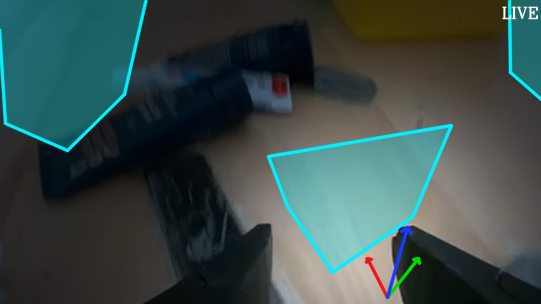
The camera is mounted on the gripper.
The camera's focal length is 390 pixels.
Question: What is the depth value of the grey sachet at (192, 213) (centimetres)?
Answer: That's 16.3 centimetres.

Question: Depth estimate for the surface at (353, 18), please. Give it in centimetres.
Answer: Roughly 30.6 centimetres.

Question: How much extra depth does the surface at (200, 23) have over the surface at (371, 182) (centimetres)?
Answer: Around 16.6 centimetres deeper.

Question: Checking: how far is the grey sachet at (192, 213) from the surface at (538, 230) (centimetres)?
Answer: 14.5 centimetres or so.

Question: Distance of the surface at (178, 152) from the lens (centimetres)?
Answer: I'd say 19.2 centimetres.

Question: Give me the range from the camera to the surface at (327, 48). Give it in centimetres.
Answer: The camera is 30.0 centimetres from the surface at (327, 48).

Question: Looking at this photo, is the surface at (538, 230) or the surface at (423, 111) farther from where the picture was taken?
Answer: The surface at (423, 111) is the more distant one.

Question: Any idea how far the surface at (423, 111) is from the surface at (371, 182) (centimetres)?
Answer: approx 7.7 centimetres

